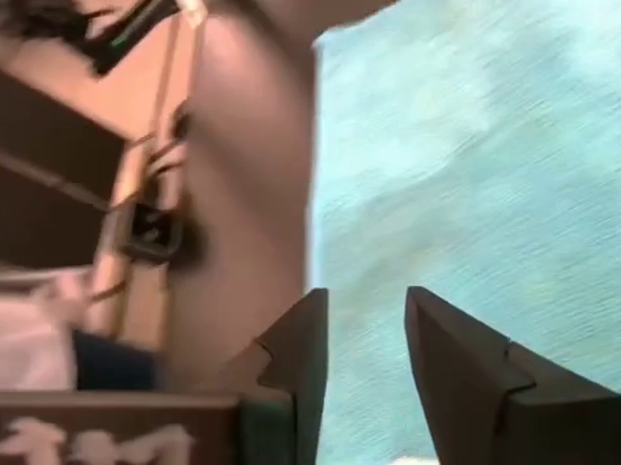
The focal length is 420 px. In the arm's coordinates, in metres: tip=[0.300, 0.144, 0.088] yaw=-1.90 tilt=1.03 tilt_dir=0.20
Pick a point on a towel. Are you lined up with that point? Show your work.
Towel: pixel (532, 191)
Where the gripper would land, going straight down: (495, 355)
Error right in the picture ≈ 0.029 m
Error up in the picture ≈ 0.068 m
Picture right, in the arm's axes = (cos(yaw), sin(yaw)) = (cos(-1.90), sin(-1.90)) = (-0.323, -0.946)
Picture up, in the arm's axes = (-sin(yaw), cos(yaw)) = (0.946, -0.323)
Move = error right × picture right + error up × picture up = 0.029 × (-0.323, -0.946) + 0.068 × (0.946, -0.323) = (0.055, -0.049) m
Goal = tip + move = (0.300, 0.144) + (0.055, -0.049) = (0.355, 0.095) m
Length of the move = √(0.055² + (-0.049)²) = 0.074 m
Lined up (within 0.02 m)? 0.074 ≥ 0.02, so no
